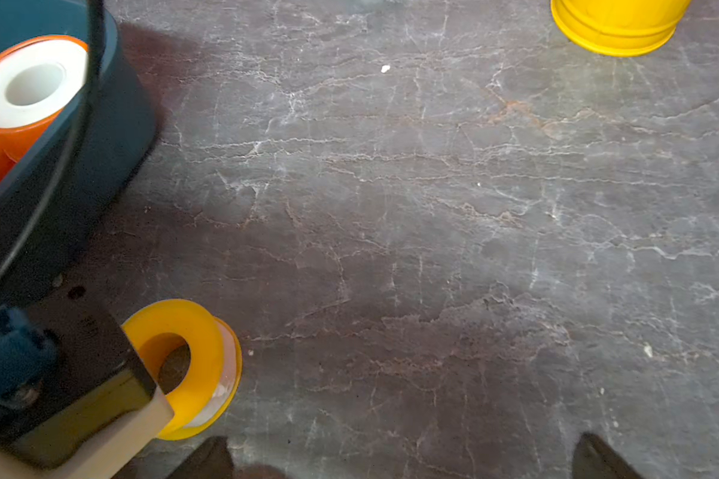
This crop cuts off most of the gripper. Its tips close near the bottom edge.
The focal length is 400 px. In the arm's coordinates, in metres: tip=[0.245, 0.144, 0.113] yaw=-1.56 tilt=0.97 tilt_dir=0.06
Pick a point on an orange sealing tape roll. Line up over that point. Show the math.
Orange sealing tape roll: at (22, 87)
Going straight down, the gripper lands at: (411, 464)
Gap right in the image ≈ -0.221 m
Gap up in the image ≈ 0.175 m
Image right, in the arm's axes = (cos(yaw), sin(yaw)) = (cos(-1.56), sin(-1.56)) = (0.011, -1.000)
Image up, in the arm's axes = (-sin(yaw), cos(yaw)) = (1.000, 0.011)
Move = gap right * image right + gap up * image up = -0.221 * (0.011, -1.000) + 0.175 * (1.000, 0.011) = (0.173, 0.223) m
Target = tip + move = (0.245, 0.144) + (0.173, 0.223) = (0.418, 0.367) m
Distance to move = sqrt(0.173^2 + 0.223^2) = 0.282 m
Lined up already (within 0.02 m)? 0.282 >= 0.02, so no
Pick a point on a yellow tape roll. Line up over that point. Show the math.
Yellow tape roll: at (170, 324)
Going straight down, the gripper lands at: (411, 464)
Gap right in the image ≈ -0.115 m
Gap up in the image ≈ 0.054 m
Image right, in the arm's axes = (cos(yaw), sin(yaw)) = (cos(-1.56), sin(-1.56)) = (0.011, -1.000)
Image up, in the arm's axes = (-sin(yaw), cos(yaw)) = (1.000, 0.011)
Move = gap right * image right + gap up * image up = -0.115 * (0.011, -1.000) + 0.054 * (1.000, 0.011) = (0.053, 0.116) m
Target = tip + move = (0.245, 0.144) + (0.053, 0.116) = (0.298, 0.260) m
Distance to move = sqrt(0.053^2 + 0.116^2) = 0.128 m
Lined up already (within 0.02 m)? 0.128 >= 0.02, so no
